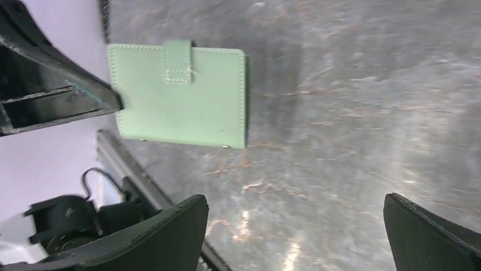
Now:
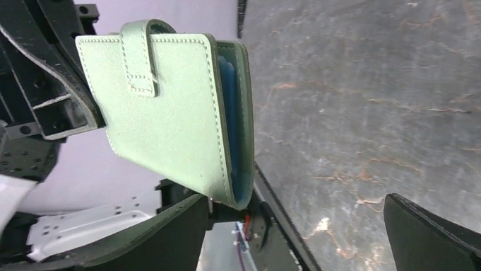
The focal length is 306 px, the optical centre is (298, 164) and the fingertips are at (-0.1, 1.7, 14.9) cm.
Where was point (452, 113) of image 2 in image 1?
[302, 95]
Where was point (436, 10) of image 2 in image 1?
[277, 9]
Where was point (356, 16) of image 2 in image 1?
[216, 16]
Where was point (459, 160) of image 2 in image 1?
[312, 134]
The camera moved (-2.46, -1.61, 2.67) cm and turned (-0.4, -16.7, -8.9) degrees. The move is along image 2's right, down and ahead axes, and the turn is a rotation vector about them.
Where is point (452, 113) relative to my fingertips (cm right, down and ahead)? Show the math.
Match in image 1: (302, 95)
Lens distortion: small
Without the rotation = (302, 95) rotated by (0.4, 16.7, 8.9) degrees = (406, 98)
Disparity in x = 406 − 452 = -46 px
Pixels from centre = 406 − 298 = 108 px
Depth = (focal length × move right − pixels from centre × move ahead) ÷ disparity = (306 × (-2.46) − 108 × 2.67) ÷ (-46) = (-752.76 − 288.36) ÷ (-46) = -1041.12 ÷ (-46) = 22.6 cm
Right of the camera = (x − centre x) × depth ÷ focal length = (452 − 298) × 22.6 ÷ 306 = 11.4 cm
Down from the camera = (y − centre y) × depth ÷ focal length = (113 − 164) × 22.6 ÷ 306 = -3.8 cm
Offset = (right, down, depth) − fingertips = (11.4, -3.8, 22.6) − (-0.1, 1.7, 14.9) = (11.5, -5.5, 7.7) cm
Would the fingertips close on that exact spot? no
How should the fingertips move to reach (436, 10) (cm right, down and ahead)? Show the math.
Match in image 1: (277, 9)
Lens distortion: small
Without the rotation = (277, 9) rotated by (0.4, 16.7, 8.9) degrees = (393, 7)
Disparity in x = 393 − 436 = -43 px
Pixels from centre = 393 − 298 = 95 px
Depth = (focal length × move right − pixels from centre × move ahead) ÷ disparity = (306 × (-2.46) − 95 × 2.67) ÷ (-43) = (-752.76 − 253.65) ÷ (-43) = -1006.41 ÷ (-43) = 23.4 cm
Right of the camera ≈ 10.7 cm
Down from the camera ≈ -11.9 cm
Offset = (right, down, depth) − fingertips = (10.7, -11.9, 23.4) − (-0.1, 1.7, 14.9) = (10.8, -13.6, 8.5) cm
Would the fingertips close on that exact spot? no
